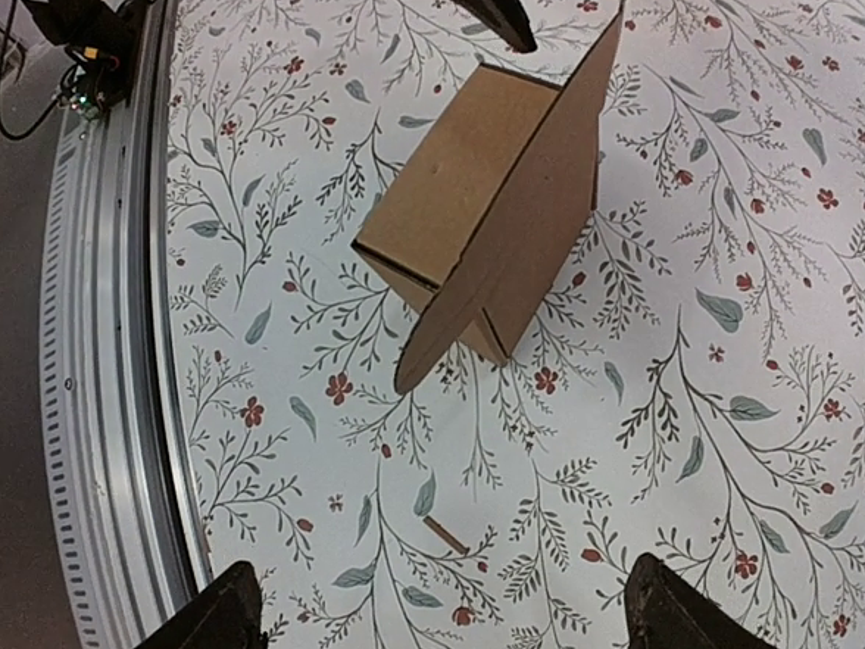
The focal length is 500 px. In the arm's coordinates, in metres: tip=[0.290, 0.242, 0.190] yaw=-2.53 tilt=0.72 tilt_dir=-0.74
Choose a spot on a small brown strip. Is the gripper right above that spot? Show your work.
Small brown strip: at (430, 521)
Where the gripper would land: (505, 508)
Offset right in the picture ≈ -0.043 m
Offset up in the picture ≈ -0.007 m
Picture right, in the arm's axes = (cos(yaw), sin(yaw)) = (cos(-2.53), sin(-2.53)) = (-0.819, -0.574)
Picture up, in the arm's axes = (-sin(yaw), cos(yaw)) = (0.574, -0.819)
Move = offset right × picture right + offset up × picture up = -0.043 × (-0.819, -0.574) + (-0.007) × (0.574, -0.819) = (0.031, 0.030) m
Goal = tip + move = (0.290, 0.242) + (0.031, 0.030) = (0.321, 0.272) m
Length of the move = √(0.031² + 0.030²) = 0.043 m
Lined up (within 0.02 m)? 0.043 ≥ 0.02, so no
